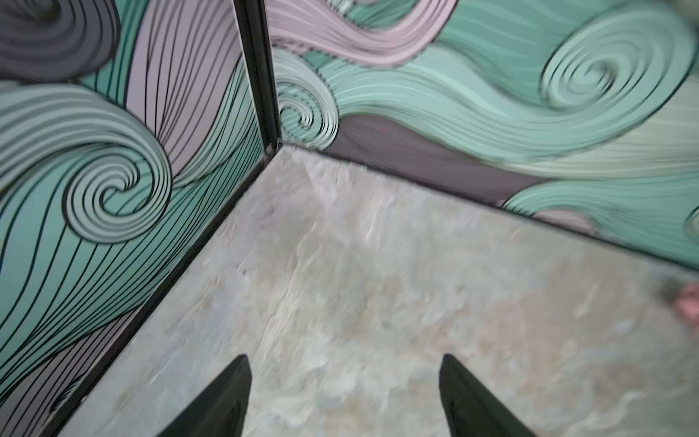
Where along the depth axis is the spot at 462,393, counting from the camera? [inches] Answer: 3.0 in
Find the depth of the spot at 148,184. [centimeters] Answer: 28.6 cm
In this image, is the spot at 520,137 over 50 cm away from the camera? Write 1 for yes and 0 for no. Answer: 0
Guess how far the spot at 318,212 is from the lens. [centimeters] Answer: 37.5 cm
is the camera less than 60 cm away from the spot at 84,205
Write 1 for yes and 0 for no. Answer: 1
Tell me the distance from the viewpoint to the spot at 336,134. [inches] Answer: 18.1 in
